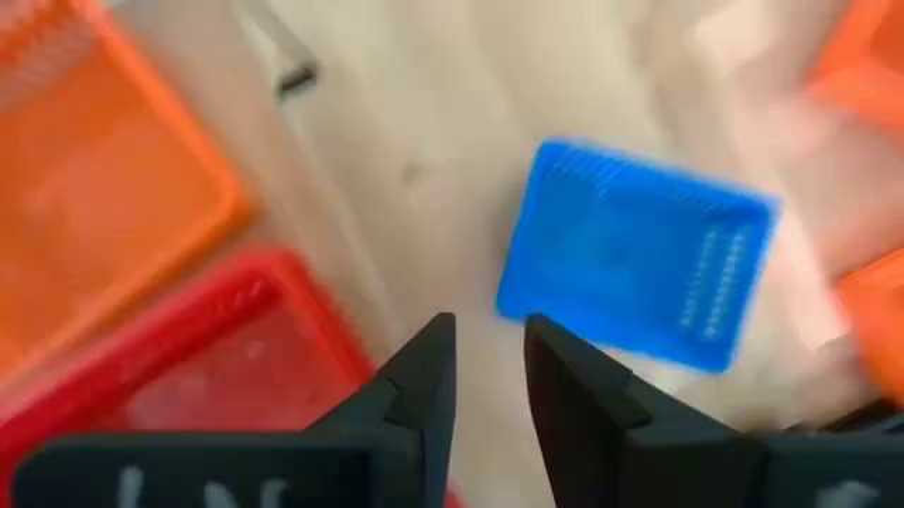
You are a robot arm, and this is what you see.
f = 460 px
Q: If the camera stays put, does the orange basket at (858, 72) need to go right or left to end up horizontally centred?
A: Left
Q: Would the gripper's fingertips need to travel 600 millimetres or less in a straight line to reach the blue basket at (641, 239)? (Y/N)
A: Y
Q: Determine whether the blue basket at (641, 239) is down or up from the orange basket at (858, 72) in the image.
A: Down
